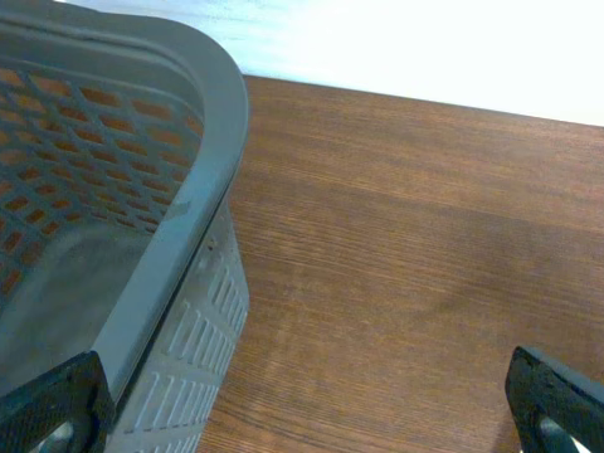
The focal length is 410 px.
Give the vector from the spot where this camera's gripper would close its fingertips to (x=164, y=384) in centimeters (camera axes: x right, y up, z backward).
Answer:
(-7.6, -5.2, -12.8)

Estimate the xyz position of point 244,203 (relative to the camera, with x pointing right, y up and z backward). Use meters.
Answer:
(-0.067, 0.027, -0.485)

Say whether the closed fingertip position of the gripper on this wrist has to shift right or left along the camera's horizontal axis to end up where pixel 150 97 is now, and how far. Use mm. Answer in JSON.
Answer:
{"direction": "left", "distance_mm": 86}

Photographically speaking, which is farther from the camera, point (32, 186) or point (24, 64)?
point (32, 186)

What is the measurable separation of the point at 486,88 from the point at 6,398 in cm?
53.8

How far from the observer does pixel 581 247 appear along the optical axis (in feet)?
1.389

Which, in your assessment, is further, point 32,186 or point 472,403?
point 32,186

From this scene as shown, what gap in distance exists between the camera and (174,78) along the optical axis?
20.7 cm

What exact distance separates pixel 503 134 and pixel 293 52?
284mm

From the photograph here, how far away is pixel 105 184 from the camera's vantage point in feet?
1.210

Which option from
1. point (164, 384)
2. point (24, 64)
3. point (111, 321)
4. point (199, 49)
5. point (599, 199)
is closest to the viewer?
point (111, 321)

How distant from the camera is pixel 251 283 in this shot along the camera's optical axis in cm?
43.9

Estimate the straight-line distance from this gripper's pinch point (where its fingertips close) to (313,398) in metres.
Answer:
0.315

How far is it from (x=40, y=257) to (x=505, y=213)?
507 mm

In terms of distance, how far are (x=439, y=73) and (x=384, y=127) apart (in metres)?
0.090

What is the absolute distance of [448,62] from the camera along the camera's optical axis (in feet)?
1.553

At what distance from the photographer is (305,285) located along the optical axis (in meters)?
0.434

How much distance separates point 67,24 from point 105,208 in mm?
243

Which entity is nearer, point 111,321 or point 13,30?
point 111,321

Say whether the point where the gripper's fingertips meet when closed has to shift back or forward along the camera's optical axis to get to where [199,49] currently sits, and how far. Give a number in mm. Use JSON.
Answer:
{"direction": "forward", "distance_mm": 96}

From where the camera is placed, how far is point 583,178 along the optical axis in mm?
459

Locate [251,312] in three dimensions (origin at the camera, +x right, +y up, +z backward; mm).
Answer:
(-53, -90, -426)

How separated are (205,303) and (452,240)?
0.290 meters

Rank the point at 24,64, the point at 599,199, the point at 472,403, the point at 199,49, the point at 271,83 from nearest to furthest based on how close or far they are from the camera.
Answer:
the point at 199,49
the point at 24,64
the point at 472,403
the point at 599,199
the point at 271,83

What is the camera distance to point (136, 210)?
1.326 ft

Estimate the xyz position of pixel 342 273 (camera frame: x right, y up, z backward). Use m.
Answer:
(0.044, -0.050, -0.435)

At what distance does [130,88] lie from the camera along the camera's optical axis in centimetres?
23.0
